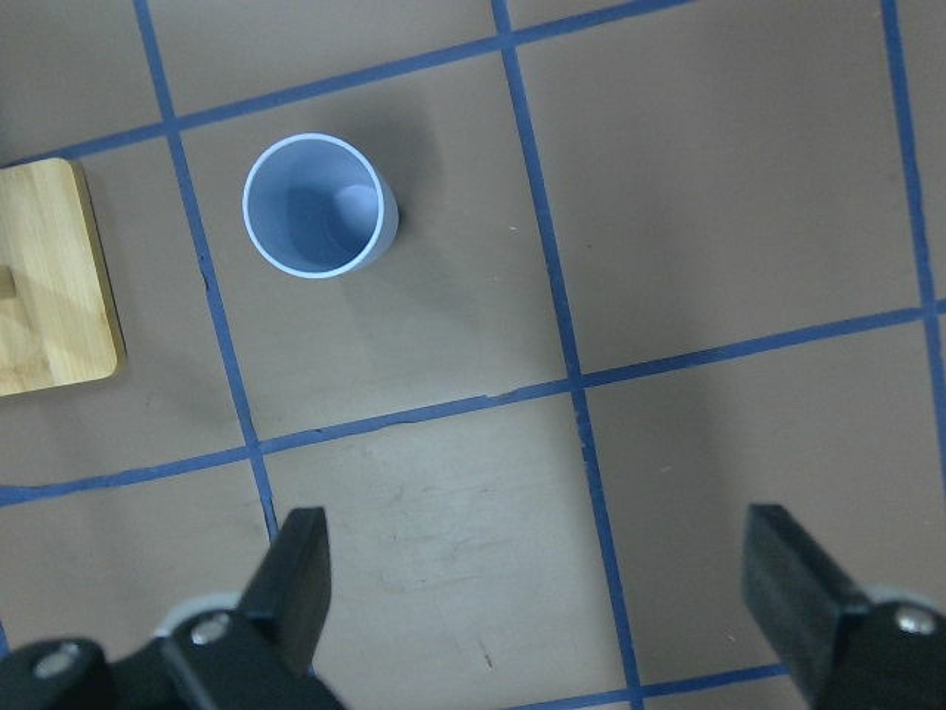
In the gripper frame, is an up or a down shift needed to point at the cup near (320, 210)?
up
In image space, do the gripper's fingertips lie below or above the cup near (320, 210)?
below
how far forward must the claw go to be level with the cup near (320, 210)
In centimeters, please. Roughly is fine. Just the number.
33
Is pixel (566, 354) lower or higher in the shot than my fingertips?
higher
